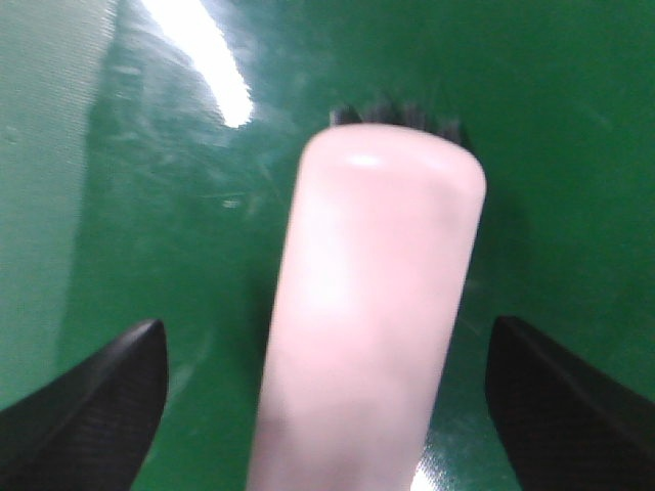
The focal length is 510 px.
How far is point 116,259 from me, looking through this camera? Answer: around 0.169 metres
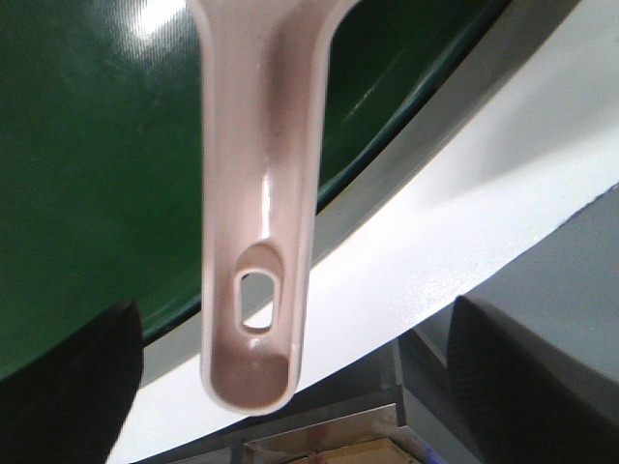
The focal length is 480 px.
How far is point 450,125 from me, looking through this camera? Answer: around 0.153 metres
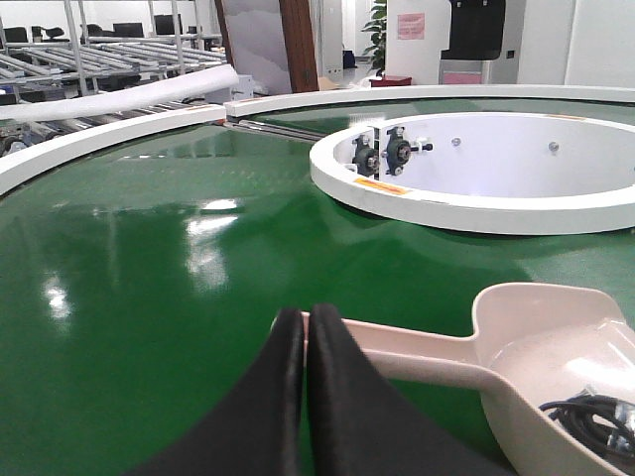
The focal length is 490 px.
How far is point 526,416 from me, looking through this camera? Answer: around 0.245 metres
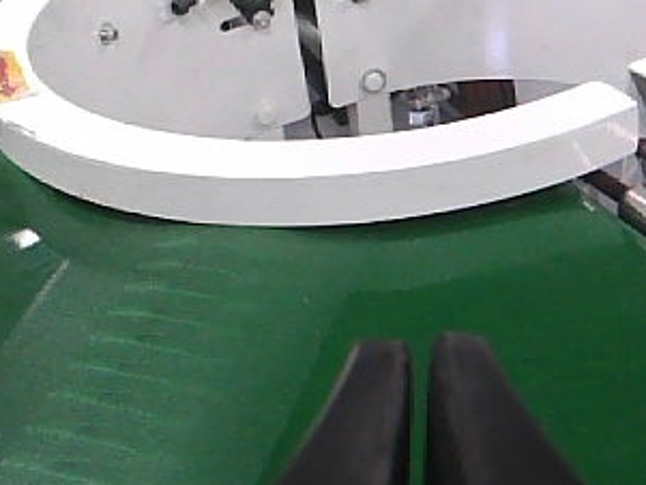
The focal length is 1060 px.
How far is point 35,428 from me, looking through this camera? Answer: around 0.482 metres
